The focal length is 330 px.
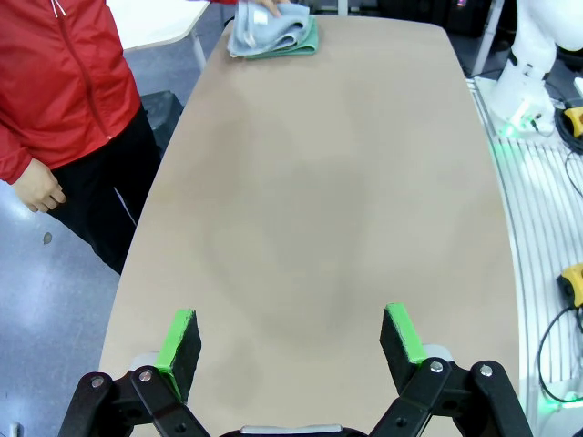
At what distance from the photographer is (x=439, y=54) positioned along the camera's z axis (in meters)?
0.666

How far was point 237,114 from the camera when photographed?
1.994 ft

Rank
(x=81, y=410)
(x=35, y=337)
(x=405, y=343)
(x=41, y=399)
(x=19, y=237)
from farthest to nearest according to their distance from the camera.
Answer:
1. (x=19, y=237)
2. (x=35, y=337)
3. (x=41, y=399)
4. (x=405, y=343)
5. (x=81, y=410)

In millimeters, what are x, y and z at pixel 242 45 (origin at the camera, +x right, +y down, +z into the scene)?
(-112, -426, 701)

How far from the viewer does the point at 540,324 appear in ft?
1.623

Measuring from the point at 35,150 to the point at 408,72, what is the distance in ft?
2.698

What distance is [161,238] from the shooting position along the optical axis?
19.43 inches

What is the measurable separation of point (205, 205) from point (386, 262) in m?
0.290

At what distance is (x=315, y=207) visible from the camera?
495 millimetres

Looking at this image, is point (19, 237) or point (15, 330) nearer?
point (15, 330)

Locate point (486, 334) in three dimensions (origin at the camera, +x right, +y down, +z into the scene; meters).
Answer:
(0.270, 0.150, 0.380)

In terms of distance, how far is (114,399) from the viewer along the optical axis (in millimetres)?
81

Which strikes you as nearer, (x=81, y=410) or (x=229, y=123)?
(x=81, y=410)

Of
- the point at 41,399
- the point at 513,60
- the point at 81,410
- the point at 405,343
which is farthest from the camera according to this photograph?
the point at 41,399

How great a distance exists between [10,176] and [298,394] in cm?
65.0

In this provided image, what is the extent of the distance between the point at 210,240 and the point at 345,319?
0.226m

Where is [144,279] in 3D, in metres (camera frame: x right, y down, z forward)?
(-0.220, 0.083, 0.462)

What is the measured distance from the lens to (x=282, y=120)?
0.587 m

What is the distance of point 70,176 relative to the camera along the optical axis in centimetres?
64.4

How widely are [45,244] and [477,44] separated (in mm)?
3448

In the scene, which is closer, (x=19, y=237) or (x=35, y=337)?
(x=35, y=337)

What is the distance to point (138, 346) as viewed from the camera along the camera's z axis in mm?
415

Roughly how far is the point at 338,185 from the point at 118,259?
0.752 metres
